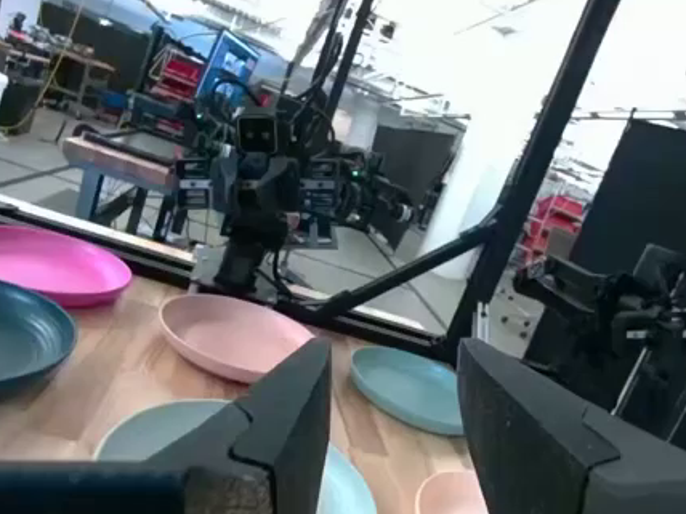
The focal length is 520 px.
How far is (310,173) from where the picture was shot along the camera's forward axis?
608mm

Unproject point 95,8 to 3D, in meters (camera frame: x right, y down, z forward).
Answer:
(-2.228, -2.235, 4.753)

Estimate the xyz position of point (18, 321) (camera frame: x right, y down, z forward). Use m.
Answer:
(-0.294, 0.058, 0.472)

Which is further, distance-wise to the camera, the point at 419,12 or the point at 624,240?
the point at 419,12

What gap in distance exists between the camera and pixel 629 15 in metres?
3.569

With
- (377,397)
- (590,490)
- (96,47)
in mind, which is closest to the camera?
(590,490)

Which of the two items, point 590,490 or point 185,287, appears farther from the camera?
point 185,287

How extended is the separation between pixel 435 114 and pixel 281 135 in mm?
4624

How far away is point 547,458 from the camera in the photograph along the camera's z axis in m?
0.067

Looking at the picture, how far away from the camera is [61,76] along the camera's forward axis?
4.885 meters

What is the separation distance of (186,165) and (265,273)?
248 millimetres

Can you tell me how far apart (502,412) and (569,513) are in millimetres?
20

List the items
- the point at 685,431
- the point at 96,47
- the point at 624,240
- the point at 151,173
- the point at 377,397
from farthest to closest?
1. the point at 96,47
2. the point at 624,240
3. the point at 685,431
4. the point at 151,173
5. the point at 377,397

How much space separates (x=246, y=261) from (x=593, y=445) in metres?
0.703

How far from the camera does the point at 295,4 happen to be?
4.750 metres

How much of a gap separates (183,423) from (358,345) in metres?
0.390

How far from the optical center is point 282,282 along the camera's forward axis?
31.34 inches

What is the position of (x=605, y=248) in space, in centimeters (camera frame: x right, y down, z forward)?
(121.4, -3.7, 237.1)

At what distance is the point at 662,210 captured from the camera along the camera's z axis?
2310 mm

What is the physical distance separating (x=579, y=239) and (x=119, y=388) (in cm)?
236.0

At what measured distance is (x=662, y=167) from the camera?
2328 mm

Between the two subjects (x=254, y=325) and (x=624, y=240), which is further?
(x=624, y=240)

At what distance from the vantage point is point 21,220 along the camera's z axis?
29.50 inches
